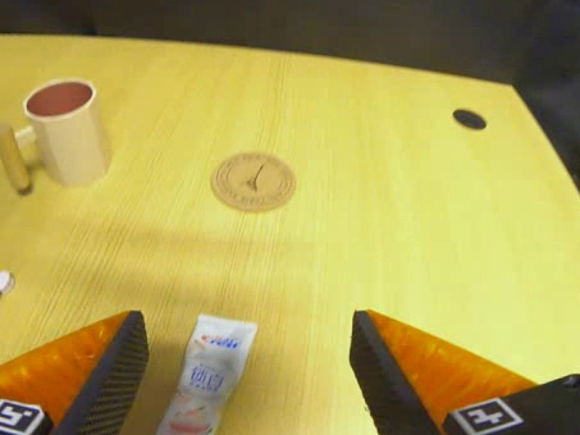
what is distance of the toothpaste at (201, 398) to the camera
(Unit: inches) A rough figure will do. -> It's about 10 in away.
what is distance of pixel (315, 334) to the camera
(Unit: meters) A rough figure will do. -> 0.32 m from the camera.
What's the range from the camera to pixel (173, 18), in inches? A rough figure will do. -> 22 in.
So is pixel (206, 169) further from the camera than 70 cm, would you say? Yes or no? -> No.
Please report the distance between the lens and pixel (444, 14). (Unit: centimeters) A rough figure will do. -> I'd say 52 cm.
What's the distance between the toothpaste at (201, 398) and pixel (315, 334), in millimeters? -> Somewhere around 106 mm.
